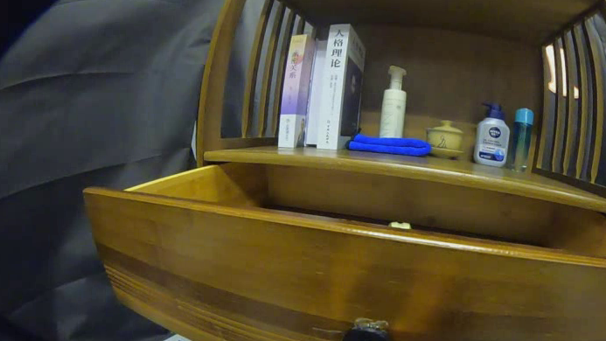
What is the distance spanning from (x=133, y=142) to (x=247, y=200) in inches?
24.96

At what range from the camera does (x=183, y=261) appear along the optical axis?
16.5 cm

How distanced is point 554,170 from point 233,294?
0.546 metres

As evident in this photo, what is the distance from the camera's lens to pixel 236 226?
0.477ft

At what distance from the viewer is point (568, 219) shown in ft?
0.831

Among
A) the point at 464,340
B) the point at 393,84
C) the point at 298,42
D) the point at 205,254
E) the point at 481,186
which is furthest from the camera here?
the point at 393,84

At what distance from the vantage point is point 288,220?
0.445 ft

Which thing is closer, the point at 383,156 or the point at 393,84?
the point at 383,156

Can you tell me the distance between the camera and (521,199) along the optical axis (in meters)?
0.318

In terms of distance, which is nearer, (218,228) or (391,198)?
(218,228)

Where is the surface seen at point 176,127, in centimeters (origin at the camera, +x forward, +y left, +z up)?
(90.6, 43.3, 19.0)

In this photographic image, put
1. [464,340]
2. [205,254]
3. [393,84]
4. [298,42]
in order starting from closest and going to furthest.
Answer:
[464,340] < [205,254] < [298,42] < [393,84]

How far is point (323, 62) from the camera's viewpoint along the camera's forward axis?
0.469 m

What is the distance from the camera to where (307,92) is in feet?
1.605

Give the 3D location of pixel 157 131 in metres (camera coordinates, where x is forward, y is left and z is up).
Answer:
(0.865, 0.484, 0.175)

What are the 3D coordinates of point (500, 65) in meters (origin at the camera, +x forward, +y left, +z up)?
(0.492, -0.403, 0.306)

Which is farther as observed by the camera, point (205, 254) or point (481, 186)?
point (481, 186)

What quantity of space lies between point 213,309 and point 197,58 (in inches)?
40.40

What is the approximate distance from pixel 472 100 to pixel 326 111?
33.0 centimetres

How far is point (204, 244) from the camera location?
0.511 ft

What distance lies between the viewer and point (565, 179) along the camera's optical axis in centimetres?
31.9

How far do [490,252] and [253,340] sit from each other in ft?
0.504

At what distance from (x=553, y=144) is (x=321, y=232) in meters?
0.521
